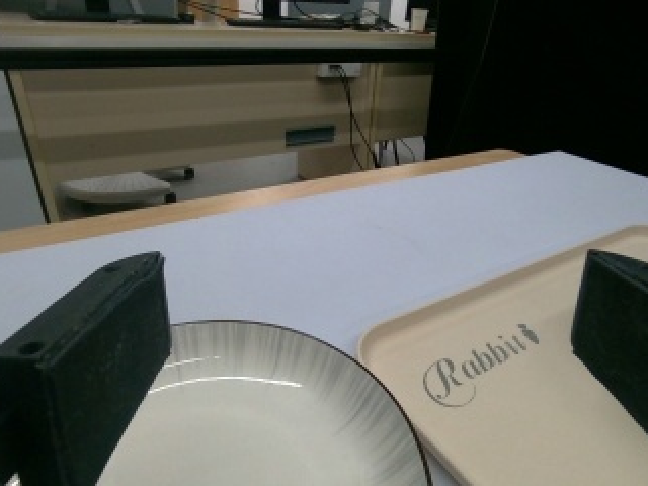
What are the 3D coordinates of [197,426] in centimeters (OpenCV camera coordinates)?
(-6.1, 8.8, 20.9)

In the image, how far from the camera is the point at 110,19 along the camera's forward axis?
1.460m

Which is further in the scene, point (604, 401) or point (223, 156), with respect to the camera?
point (223, 156)

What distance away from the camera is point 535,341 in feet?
0.930

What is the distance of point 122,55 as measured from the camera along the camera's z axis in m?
0.916

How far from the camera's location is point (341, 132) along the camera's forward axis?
64.20 inches

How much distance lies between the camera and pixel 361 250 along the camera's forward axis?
384 mm

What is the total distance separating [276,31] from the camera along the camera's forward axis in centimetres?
134.6

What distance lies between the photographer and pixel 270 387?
0.226m

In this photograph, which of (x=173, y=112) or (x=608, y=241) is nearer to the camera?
(x=608, y=241)

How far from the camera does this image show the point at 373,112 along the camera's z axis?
1.635 meters

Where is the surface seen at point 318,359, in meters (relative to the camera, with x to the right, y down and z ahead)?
(-0.003, 0.059, 0.224)

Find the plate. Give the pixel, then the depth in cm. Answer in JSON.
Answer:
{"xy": [258, 416], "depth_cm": 21.5}

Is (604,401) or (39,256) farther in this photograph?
(39,256)

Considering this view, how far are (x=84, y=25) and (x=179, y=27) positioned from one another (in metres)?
0.242

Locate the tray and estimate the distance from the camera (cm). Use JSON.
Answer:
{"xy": [539, 403], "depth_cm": 23.7}

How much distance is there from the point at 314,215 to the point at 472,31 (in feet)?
3.666

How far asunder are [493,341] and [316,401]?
0.425 ft

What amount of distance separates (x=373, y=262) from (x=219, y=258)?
0.416 feet
